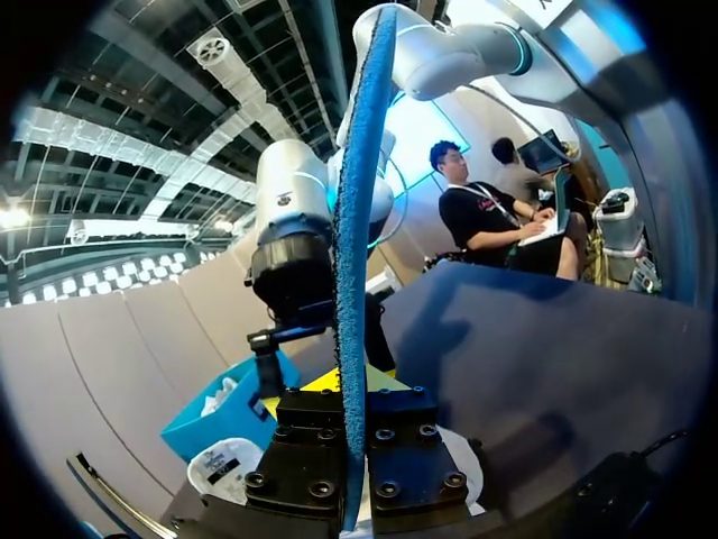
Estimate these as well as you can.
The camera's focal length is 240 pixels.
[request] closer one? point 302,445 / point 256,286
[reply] point 302,445
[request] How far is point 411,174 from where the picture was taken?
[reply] 1.661 metres
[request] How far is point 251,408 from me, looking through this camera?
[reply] 0.404 metres
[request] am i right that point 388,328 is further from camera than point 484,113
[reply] nope
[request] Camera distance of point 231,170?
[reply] 5.959 metres
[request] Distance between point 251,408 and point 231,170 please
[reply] 7.442 metres
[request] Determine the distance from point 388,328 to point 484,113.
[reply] 2.348 metres
